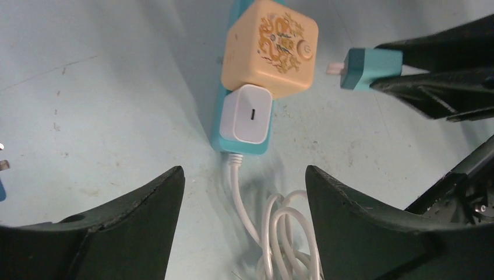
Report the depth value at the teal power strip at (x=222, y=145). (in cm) Approximately 21.9 centimetres.
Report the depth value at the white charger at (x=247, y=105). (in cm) Approximately 18.4 centimetres.
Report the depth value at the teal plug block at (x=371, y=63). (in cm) Approximately 21.4 centimetres.
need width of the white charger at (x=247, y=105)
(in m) Maybe 0.038 metres.
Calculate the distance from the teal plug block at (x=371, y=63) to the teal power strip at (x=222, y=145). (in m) About 0.147 metres, straight-line.
